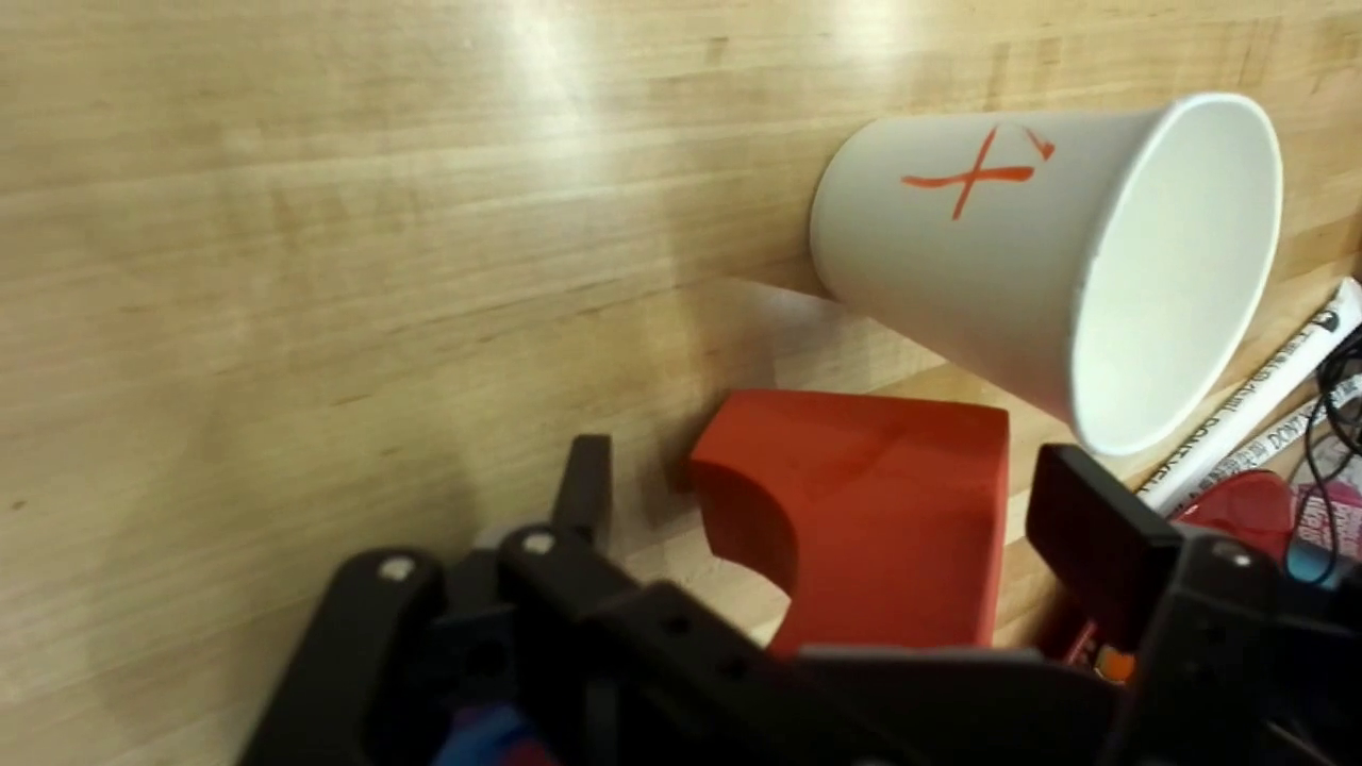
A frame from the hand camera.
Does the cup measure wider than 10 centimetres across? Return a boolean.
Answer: False
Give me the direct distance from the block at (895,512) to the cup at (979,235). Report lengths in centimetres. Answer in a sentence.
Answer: The direct distance between the block and the cup works out to 6.3 centimetres.
